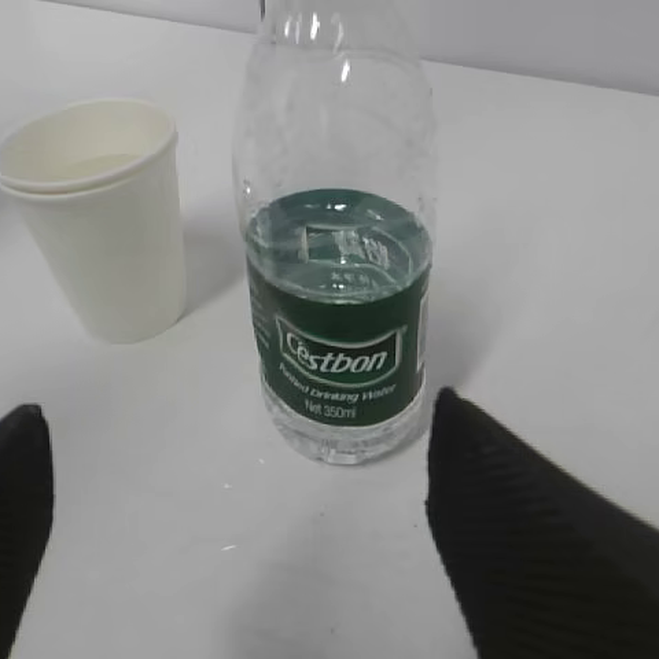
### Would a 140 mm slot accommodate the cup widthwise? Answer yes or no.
Yes

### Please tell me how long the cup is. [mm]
Somewhere around 104 mm.

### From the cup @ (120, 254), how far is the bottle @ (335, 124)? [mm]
Around 238 mm, point to point.

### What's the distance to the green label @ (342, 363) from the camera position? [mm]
Around 203 mm.

